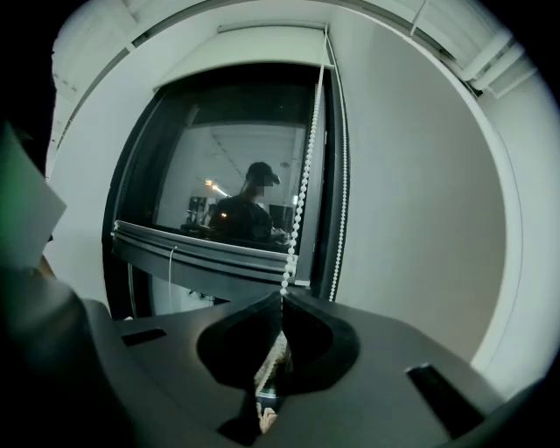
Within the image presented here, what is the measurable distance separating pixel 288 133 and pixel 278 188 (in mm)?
186

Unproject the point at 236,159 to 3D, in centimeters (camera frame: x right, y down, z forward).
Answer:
(-12.8, -18.3, 34.7)

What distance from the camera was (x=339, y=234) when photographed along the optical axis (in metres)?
0.253

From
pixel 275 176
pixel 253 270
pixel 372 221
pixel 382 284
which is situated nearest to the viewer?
pixel 382 284

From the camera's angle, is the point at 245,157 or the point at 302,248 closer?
the point at 302,248

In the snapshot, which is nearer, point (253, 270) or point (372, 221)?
point (372, 221)

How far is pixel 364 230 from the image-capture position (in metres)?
0.194

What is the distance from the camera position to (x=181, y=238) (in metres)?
0.298

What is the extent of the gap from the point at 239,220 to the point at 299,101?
471 millimetres

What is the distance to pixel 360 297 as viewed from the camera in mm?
165

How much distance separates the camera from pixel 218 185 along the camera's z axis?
1.106 ft

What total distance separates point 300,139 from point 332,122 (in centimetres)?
10.5

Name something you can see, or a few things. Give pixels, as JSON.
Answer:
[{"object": "dark window", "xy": [175, 157]}, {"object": "roller blind", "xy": [250, 48]}, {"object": "white bead chain", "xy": [303, 192]}]

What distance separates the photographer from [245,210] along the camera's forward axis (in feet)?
1.060

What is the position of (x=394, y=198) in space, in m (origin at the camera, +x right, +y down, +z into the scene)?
(0.140, -0.031, 0.133)

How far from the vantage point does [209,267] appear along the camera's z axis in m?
0.281

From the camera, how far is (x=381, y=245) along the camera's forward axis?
5.87 inches

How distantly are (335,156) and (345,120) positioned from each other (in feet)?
0.443
